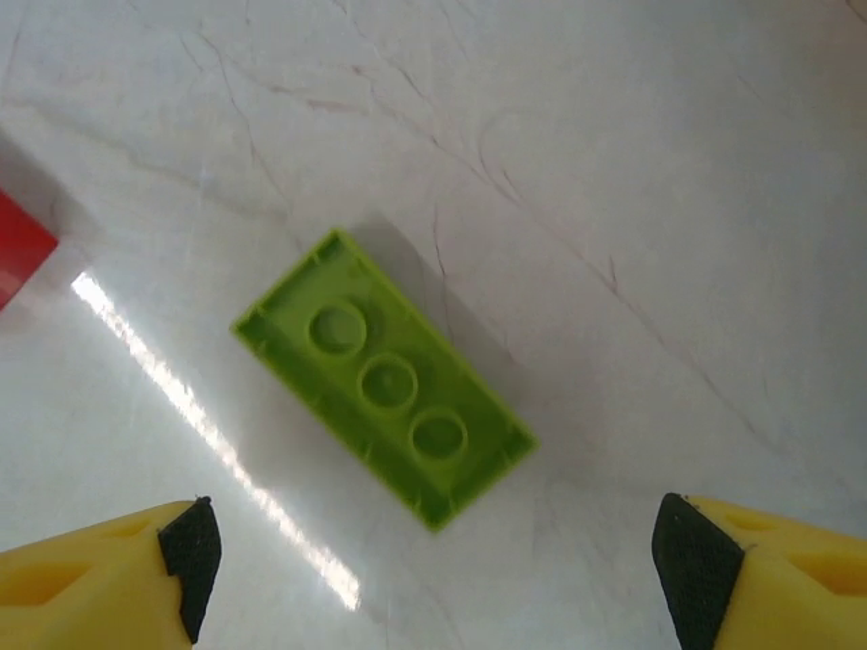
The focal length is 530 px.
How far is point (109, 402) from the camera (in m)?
0.12
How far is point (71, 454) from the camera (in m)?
0.13
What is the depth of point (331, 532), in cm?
13.1
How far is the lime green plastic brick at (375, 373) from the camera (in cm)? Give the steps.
Real size ≈ 6.3 cm
Endpoints: (285, 277), (484, 489)
Size in the image = √((484 − 285)² + (489 − 277)²) = 291 px
Depth = focal length × real size / size in the image = 530 × 6.3 / 291 = 11.5 cm
